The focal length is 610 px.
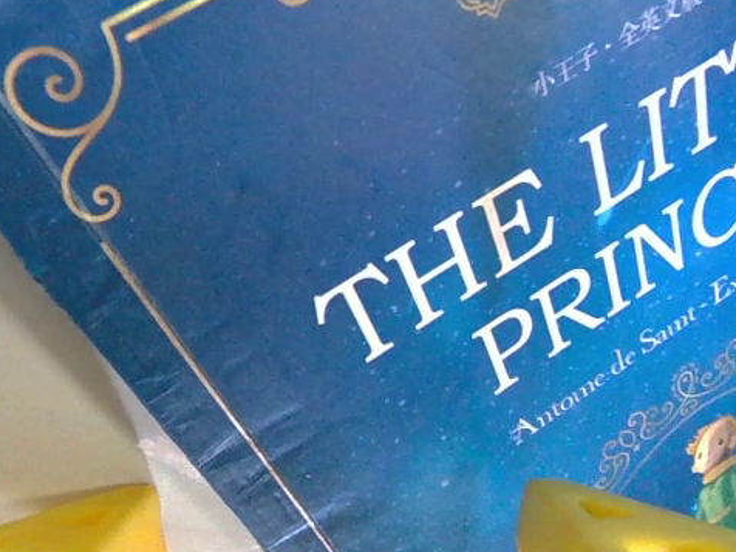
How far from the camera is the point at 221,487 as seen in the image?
81mm

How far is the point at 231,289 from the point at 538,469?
0.064 meters

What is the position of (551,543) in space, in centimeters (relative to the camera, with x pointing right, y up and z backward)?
(2.5, -3.6, -8.3)

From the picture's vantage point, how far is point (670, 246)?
3.83 inches

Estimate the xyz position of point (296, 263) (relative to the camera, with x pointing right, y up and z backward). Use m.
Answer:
(-0.009, 0.001, -0.073)

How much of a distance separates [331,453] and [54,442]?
0.037 meters

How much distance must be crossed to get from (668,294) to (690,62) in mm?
36

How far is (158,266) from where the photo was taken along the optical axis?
0.067 meters

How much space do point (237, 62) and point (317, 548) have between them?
0.228ft

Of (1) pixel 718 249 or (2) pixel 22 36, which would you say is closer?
(2) pixel 22 36

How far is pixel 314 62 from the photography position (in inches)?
2.57

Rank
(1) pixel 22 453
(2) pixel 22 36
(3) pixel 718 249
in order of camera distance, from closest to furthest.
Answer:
(2) pixel 22 36 → (1) pixel 22 453 → (3) pixel 718 249

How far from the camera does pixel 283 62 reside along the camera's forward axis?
6.4 centimetres

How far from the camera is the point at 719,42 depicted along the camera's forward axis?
3.37 inches

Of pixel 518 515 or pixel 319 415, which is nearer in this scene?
pixel 319 415

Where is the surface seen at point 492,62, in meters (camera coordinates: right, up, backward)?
(0.015, 0.025, -0.073)

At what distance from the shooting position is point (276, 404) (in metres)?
0.079

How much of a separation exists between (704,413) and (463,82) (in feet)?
0.280

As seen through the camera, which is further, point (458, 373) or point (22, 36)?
point (458, 373)

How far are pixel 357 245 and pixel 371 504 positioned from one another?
0.138 feet

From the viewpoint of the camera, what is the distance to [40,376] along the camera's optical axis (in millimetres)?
73

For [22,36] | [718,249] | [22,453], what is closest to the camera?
[22,36]

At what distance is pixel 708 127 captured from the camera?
9.1 cm
